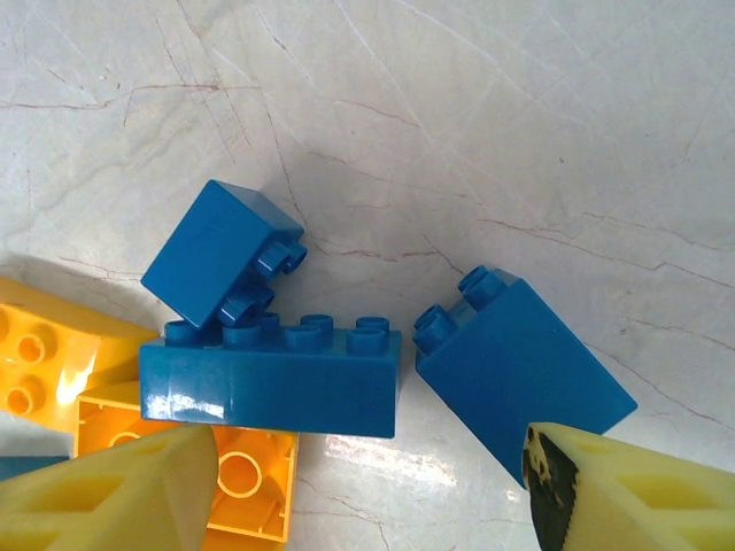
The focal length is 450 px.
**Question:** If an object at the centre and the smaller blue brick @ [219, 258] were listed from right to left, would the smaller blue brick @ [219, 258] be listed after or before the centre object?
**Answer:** after

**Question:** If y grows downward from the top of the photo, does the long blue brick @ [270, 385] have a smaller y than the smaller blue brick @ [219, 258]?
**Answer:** no

